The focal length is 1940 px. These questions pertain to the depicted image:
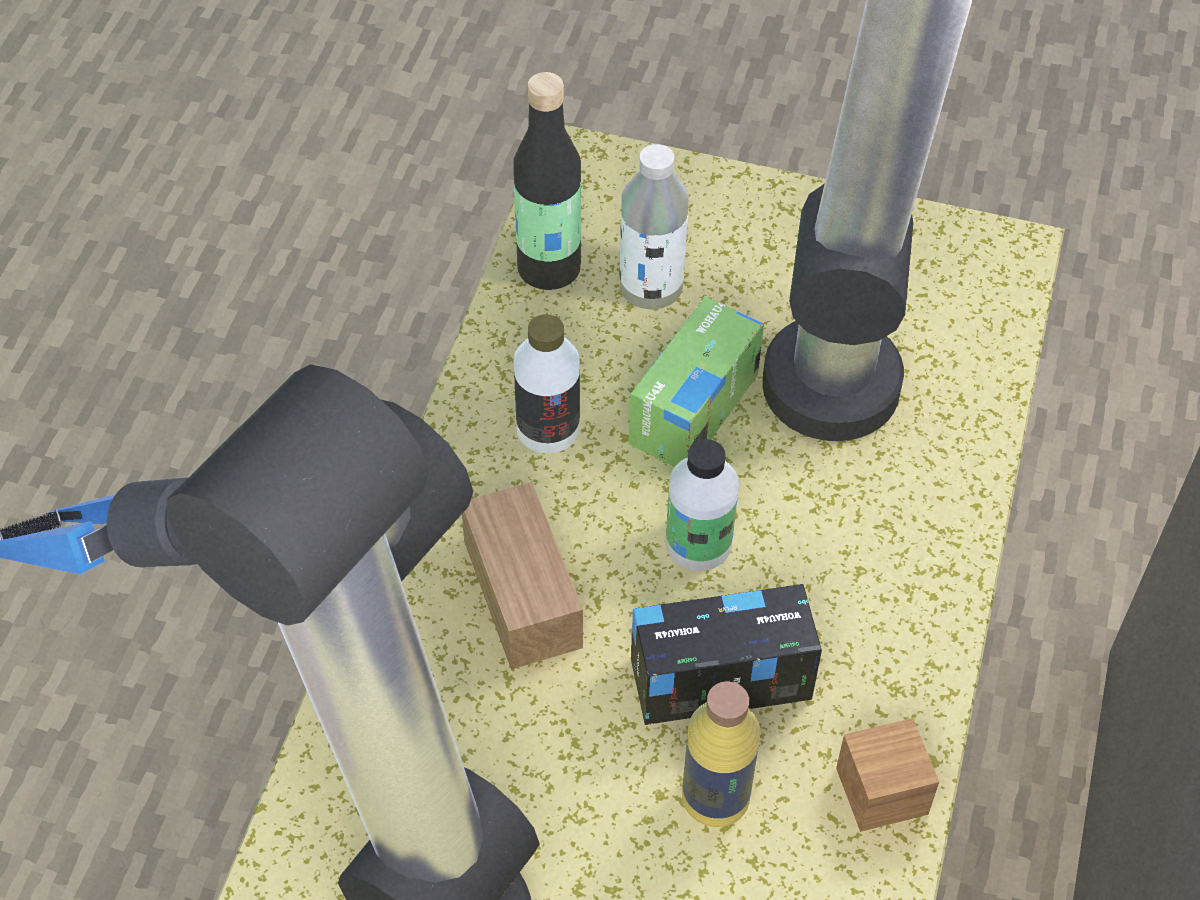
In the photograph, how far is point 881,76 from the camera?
1398 millimetres

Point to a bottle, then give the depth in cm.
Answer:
(701,507), 155.6 cm

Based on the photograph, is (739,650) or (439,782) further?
(739,650)

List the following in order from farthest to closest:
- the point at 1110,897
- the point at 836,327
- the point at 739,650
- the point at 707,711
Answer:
the point at 1110,897, the point at 836,327, the point at 739,650, the point at 707,711

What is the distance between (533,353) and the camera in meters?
1.614

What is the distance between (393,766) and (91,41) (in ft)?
7.126

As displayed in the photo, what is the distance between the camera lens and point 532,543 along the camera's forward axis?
1572 mm

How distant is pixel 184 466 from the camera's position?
2582 mm

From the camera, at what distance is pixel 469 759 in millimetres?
1524

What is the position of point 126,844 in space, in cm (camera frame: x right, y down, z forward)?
(-55.3, 46.1, 226.2)

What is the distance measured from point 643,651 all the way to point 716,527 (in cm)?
14.2

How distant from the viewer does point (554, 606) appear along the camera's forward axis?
5.043 feet

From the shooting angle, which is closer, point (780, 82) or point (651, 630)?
point (651, 630)

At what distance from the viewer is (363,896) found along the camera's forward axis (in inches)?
51.73

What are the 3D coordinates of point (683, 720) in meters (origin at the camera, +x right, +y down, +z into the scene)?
(0.067, 0.216, 1.546)

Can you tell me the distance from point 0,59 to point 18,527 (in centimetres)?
185.8

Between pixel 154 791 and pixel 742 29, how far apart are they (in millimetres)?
1537

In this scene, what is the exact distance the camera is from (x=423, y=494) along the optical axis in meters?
1.175
